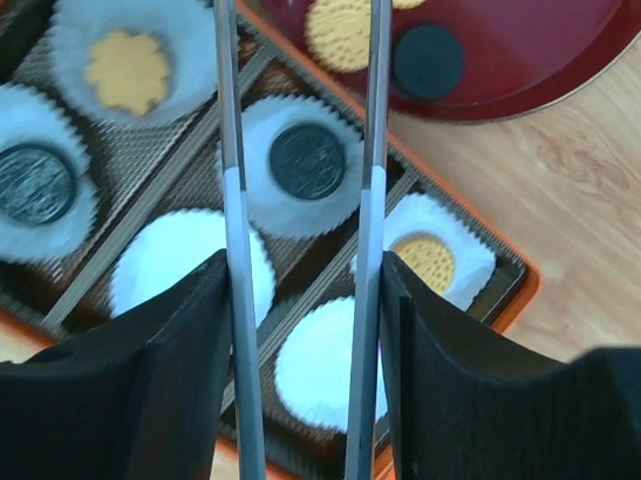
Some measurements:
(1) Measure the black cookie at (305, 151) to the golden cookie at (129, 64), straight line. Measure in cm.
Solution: 10.8 cm
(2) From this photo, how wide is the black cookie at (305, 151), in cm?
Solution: 4.5 cm
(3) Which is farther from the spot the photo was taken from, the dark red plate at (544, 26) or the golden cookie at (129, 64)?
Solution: the dark red plate
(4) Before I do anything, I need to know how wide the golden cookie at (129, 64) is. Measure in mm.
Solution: 40 mm
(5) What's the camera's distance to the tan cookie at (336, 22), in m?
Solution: 0.289 m
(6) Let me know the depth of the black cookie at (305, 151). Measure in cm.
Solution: 30.1 cm
